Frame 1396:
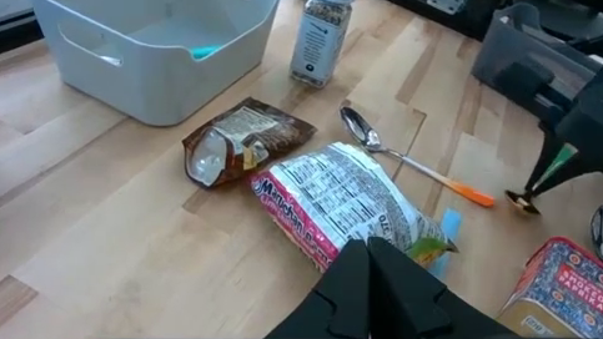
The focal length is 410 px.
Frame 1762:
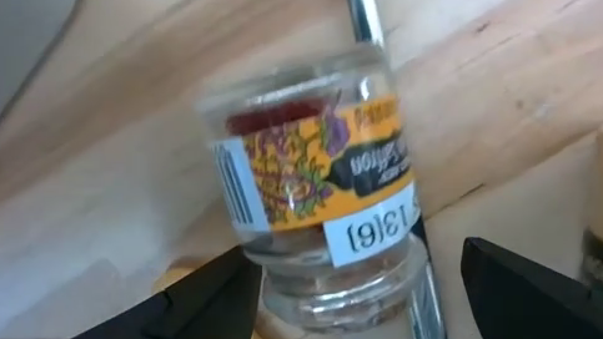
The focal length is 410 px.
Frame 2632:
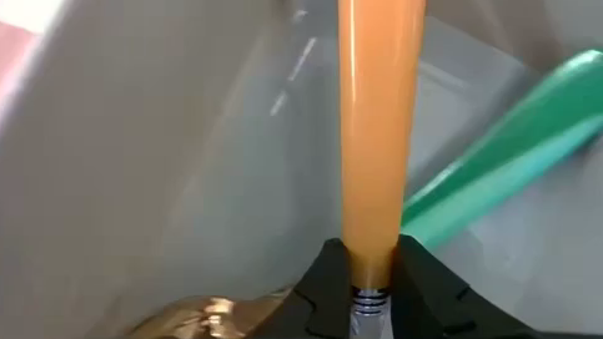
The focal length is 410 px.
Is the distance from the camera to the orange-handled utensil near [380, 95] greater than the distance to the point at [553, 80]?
No
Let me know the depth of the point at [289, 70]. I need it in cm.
~13.9 cm
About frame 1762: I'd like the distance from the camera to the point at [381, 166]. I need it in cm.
~7.3 cm
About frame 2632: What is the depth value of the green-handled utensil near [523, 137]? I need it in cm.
~13.4 cm
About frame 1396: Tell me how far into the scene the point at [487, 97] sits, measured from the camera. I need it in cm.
~51.9 cm
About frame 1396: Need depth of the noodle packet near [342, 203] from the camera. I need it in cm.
~26.3 cm
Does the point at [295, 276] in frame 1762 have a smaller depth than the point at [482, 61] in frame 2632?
Yes
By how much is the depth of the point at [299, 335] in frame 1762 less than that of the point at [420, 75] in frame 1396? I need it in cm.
39.9 cm
